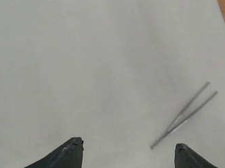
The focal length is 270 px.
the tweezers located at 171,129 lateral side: right
